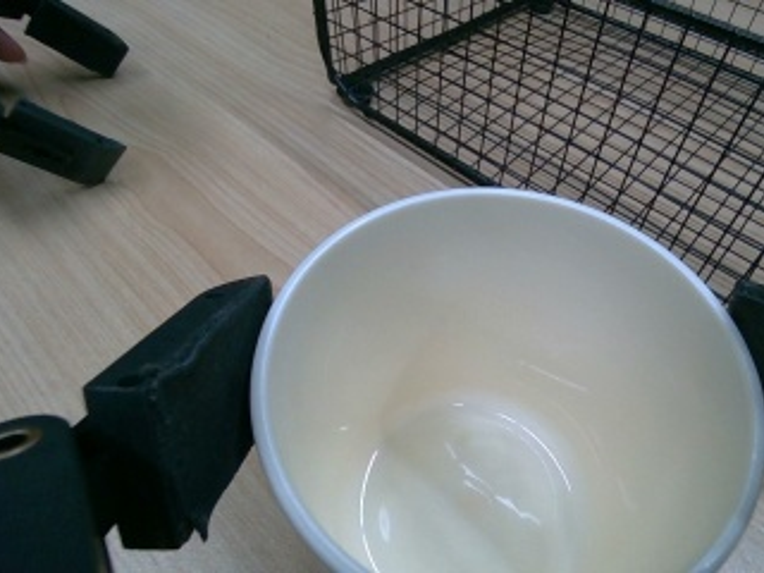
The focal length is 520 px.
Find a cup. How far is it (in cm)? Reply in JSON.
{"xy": [509, 395], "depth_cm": 12.8}
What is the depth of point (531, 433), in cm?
12.7
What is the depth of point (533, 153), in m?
0.266
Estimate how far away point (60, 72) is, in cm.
28.8
